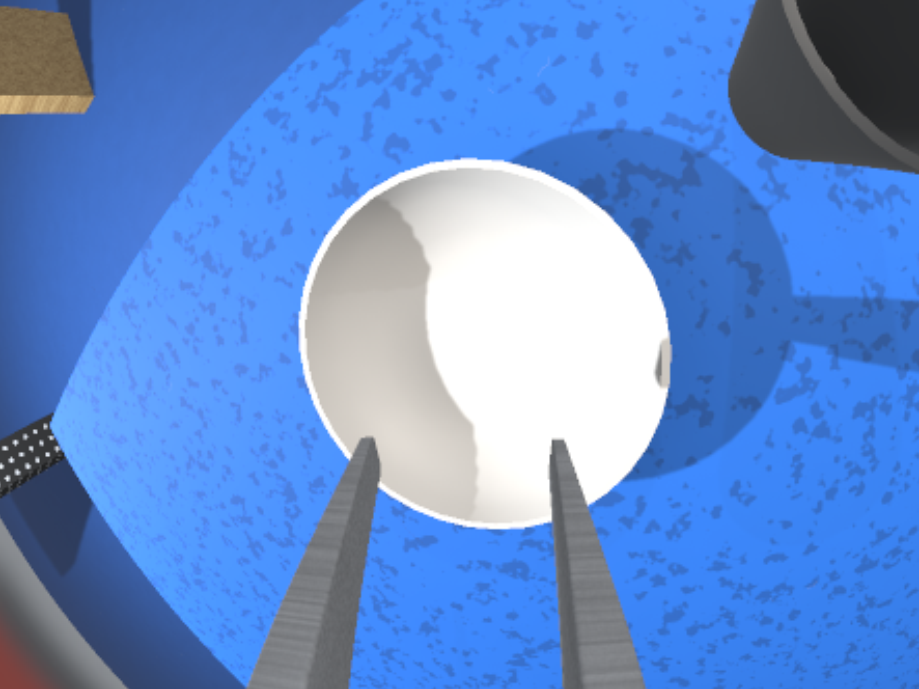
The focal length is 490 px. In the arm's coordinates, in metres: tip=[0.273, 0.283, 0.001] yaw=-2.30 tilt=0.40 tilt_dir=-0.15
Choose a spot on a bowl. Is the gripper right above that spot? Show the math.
Bowl: at (484, 341)
Spot straight below the gripper: (512, 373)
Error right in the picture ≈ -0.011 m
Error up in the picture ≈ 0.013 m
Picture right, in the arm's axes = (cos(yaw), sin(yaw)) = (cos(-2.30), sin(-2.30)) = (-0.666, -0.746)
Picture up, in the arm's axes = (-sin(yaw), cos(yaw)) = (0.746, -0.666)
Move = error right * picture right + error up * picture up = -0.011 * (-0.666, -0.746) + 0.013 * (0.746, -0.666) = (0.017, 0.000) m
Goal = tip + move = (0.273, 0.283) + (0.017, 0.000) = (0.290, 0.283) m
Distance to move = sqrt(0.017^2 + 0.000^2) = 0.017 m
Lined up (within 0.02 m)? 0.017 < 0.02, so yes
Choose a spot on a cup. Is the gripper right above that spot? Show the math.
Cup: at (882, 42)
Spot straight below the gripper: (512, 373)
Error right in the picture ≈ 0.126 m
Error up in the picture ≈ 0.134 m
Picture right, in the arm's axes = (cos(yaw), sin(yaw)) = (cos(-2.30), sin(-2.30)) = (-0.666, -0.746)
Picture up, in the arm's axes = (-sin(yaw), cos(yaw)) = (0.746, -0.666)
Move = error right * picture right + error up * picture up = 0.126 * (-0.666, -0.746) + 0.134 * (0.746, -0.666) = (0.016, -0.183) m
Goal = tip + move = (0.273, 0.283) + (0.016, -0.183) = (0.289, 0.100) m
Distance to move = sqrt(0.016^2 + (-0.183)^2) = 0.184 m
Lined up (within 0.02 m)? 0.184 >= 0.02, so no
